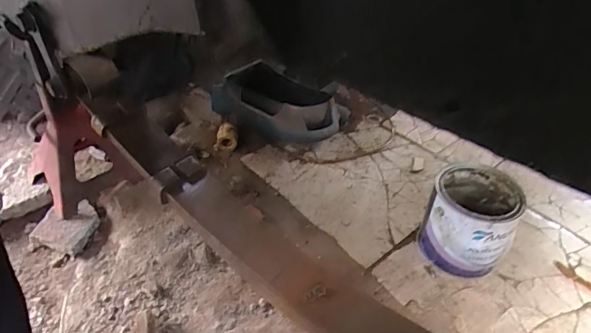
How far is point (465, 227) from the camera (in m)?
0.705
